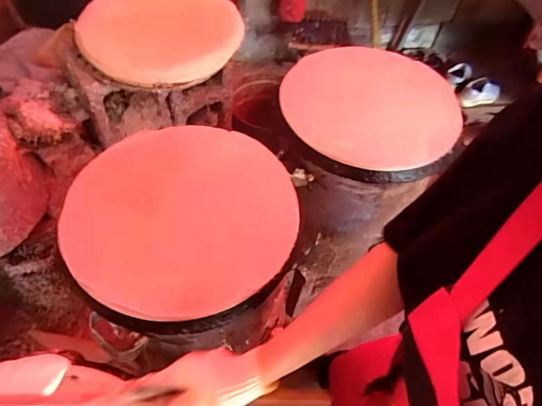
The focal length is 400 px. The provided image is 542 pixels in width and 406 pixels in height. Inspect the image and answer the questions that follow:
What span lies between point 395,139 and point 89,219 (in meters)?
0.608

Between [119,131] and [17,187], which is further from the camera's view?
[119,131]

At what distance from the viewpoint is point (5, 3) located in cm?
169.9

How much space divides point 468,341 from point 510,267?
0.064m

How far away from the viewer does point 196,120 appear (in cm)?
120.8

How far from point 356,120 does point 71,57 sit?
663mm

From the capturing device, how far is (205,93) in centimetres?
115.5

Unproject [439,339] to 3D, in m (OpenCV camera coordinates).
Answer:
(0.127, 0.102, 0.303)

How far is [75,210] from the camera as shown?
0.639m

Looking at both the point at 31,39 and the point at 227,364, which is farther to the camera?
the point at 31,39

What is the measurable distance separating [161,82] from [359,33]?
5.875ft

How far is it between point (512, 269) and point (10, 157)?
3.106 ft

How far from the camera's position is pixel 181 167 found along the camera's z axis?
2.507ft

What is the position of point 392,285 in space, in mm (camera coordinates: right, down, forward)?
(137, 94, 456)

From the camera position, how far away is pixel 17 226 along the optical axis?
91.9 centimetres

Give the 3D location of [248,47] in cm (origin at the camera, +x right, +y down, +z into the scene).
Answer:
(-12.6, -86.0, 222.9)

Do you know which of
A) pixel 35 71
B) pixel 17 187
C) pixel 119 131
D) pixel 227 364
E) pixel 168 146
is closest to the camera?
pixel 227 364

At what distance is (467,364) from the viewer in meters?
0.288

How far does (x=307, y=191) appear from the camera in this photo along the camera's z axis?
0.906 metres

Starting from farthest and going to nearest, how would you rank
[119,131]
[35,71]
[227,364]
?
[35,71] → [119,131] → [227,364]

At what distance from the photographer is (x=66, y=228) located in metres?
0.614

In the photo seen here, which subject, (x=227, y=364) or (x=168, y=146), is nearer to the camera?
(x=227, y=364)

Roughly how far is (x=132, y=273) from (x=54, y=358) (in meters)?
0.146
